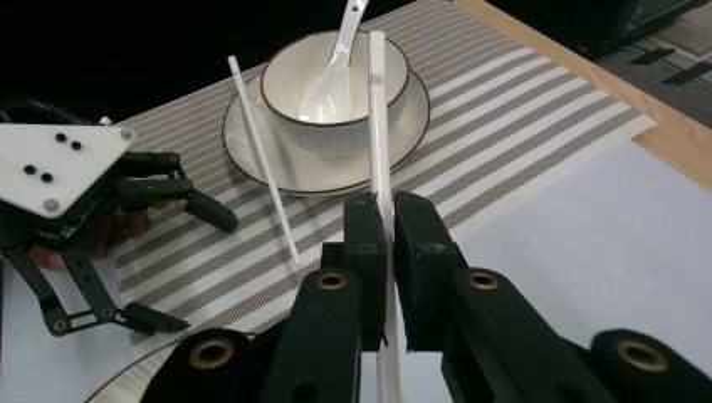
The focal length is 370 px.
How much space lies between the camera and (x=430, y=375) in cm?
21.9

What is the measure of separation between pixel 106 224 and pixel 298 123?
0.17 m

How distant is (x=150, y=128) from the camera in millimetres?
375

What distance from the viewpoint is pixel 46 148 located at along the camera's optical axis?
17.3cm

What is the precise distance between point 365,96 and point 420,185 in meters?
0.09

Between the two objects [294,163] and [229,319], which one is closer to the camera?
[229,319]

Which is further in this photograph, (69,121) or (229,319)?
(229,319)

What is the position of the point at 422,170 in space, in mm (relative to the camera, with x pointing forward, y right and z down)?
(308, 57, -26)

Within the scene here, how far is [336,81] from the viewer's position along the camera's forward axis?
31.0cm

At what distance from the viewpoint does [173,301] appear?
0.863 ft

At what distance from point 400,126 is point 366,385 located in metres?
0.20

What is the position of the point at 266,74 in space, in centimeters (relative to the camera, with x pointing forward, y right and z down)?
(28.4, -6.9, -9.9)

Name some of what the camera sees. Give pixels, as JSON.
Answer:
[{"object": "saucer", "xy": [254, 155]}]

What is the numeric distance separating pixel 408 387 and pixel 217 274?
15.6cm

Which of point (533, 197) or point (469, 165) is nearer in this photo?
point (533, 197)

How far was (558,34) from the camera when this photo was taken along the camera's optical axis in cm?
123.9

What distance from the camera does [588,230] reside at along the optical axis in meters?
0.26

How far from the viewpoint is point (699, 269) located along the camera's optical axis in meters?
0.24
